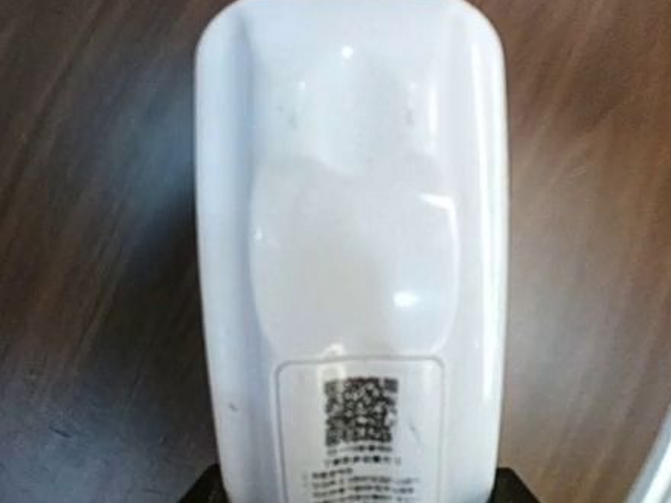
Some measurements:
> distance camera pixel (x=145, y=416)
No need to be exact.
Roughly 13 centimetres from the viewpoint.
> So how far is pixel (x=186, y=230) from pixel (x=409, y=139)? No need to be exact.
8 centimetres
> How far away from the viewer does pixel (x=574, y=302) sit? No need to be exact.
The camera is 16 centimetres from pixel (x=574, y=302).
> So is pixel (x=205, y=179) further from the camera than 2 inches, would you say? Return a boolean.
True
